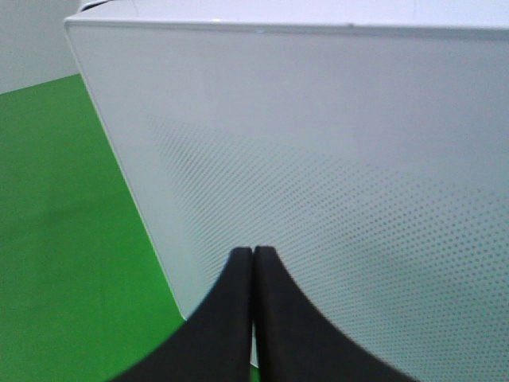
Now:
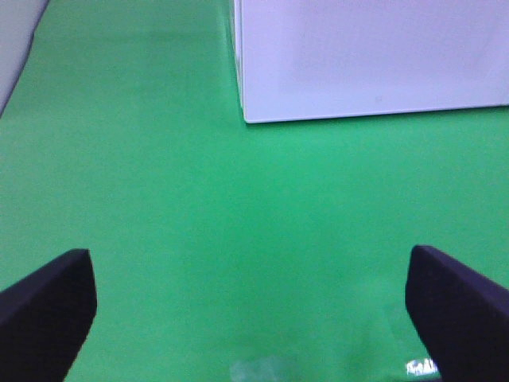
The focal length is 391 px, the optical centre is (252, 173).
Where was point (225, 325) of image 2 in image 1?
out of view
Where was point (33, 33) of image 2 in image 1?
out of view
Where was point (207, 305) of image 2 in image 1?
out of view
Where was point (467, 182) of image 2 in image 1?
out of view
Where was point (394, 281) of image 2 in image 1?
out of view
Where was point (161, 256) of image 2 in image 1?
out of view
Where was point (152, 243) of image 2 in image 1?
out of view
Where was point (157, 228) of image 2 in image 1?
out of view
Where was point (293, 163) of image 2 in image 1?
out of view
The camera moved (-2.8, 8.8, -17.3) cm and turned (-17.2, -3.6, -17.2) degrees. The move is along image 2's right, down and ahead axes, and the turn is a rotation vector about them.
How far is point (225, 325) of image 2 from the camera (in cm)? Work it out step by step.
In image 1: out of view, so can't triangulate
Depth ≈ 36.8 cm
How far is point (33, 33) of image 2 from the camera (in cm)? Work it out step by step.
In image 1: out of view, so can't triangulate
Depth ≈ 65.2 cm
